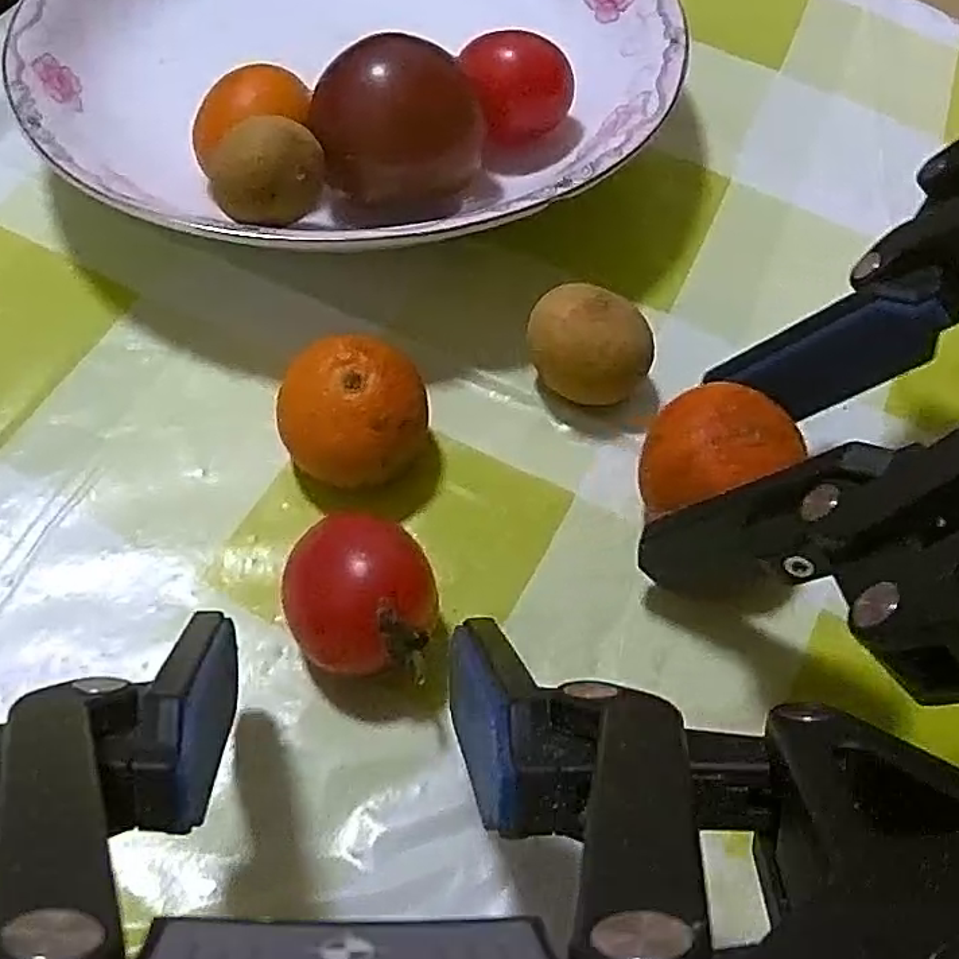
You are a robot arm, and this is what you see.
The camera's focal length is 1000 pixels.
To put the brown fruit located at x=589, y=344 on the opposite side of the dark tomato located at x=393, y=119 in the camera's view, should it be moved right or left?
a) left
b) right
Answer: a
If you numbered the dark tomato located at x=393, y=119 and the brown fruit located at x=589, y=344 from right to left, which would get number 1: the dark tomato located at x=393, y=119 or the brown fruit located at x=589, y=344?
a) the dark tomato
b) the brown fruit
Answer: b
